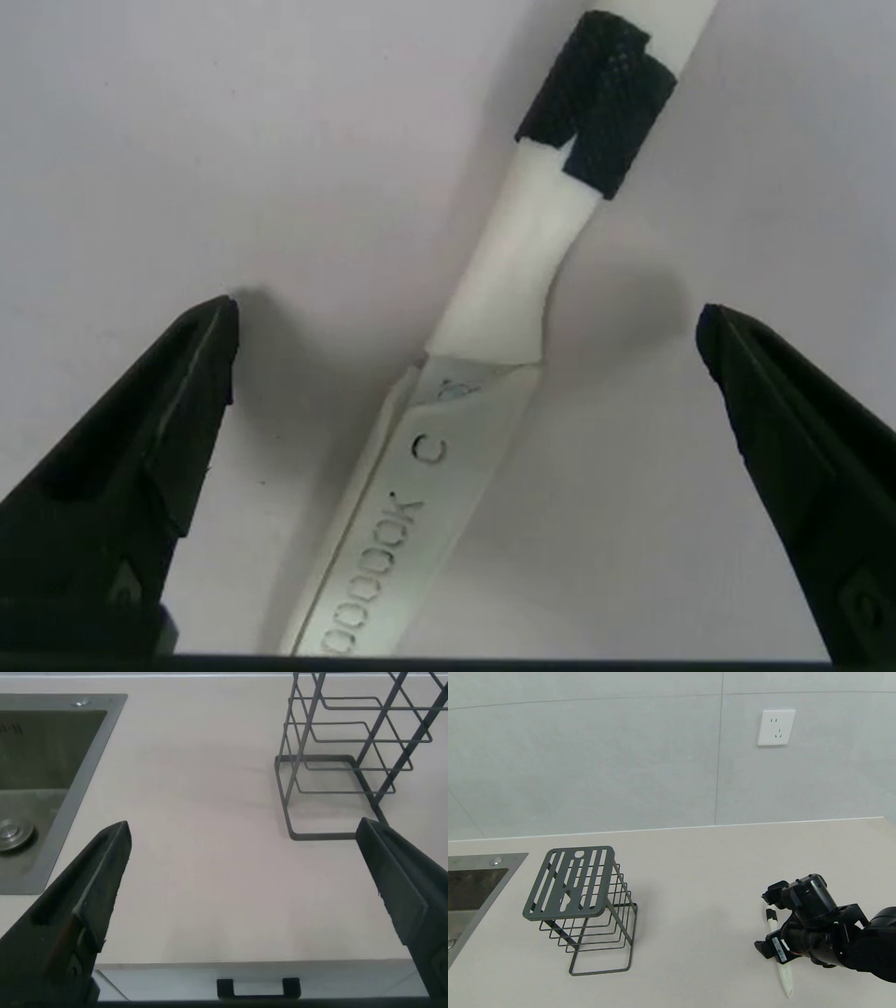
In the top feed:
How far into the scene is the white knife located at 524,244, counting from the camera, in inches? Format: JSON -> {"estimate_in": 4.7}
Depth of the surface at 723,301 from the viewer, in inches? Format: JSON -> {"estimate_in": 5.2}
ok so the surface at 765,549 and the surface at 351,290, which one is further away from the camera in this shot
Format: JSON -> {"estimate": "surface at 765,549"}
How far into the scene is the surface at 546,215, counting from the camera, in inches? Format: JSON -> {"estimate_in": 4.6}
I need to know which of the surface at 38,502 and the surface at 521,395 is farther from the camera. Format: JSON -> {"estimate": "surface at 521,395"}
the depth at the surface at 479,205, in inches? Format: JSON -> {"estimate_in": 4.9}
